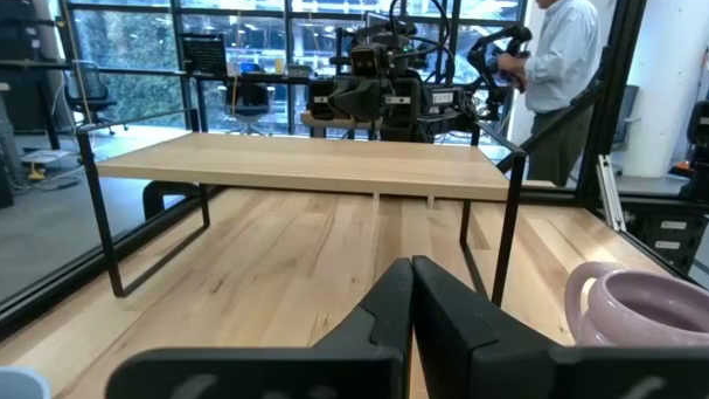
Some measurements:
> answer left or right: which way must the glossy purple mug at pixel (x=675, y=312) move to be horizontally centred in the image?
left
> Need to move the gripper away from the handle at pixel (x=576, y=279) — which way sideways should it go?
left
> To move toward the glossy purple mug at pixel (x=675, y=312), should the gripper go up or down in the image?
down
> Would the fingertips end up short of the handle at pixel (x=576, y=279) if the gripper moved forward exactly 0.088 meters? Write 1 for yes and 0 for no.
1
